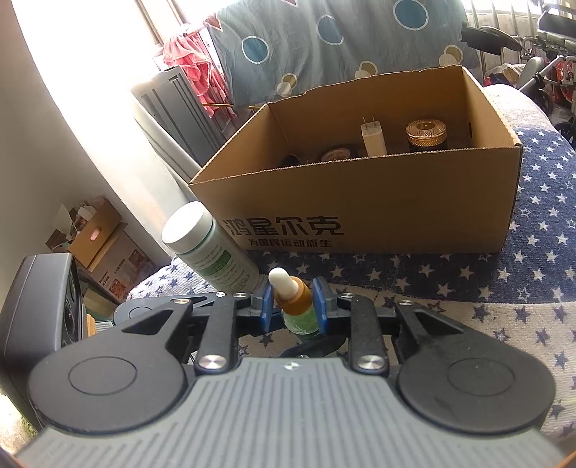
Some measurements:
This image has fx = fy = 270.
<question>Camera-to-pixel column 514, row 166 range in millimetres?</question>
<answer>The depth is 142 millimeters.</answer>
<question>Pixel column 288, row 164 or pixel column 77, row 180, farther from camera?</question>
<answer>Pixel column 77, row 180 is the more distant one.</answer>
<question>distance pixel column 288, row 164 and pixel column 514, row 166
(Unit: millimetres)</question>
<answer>Around 364 millimeters.</answer>
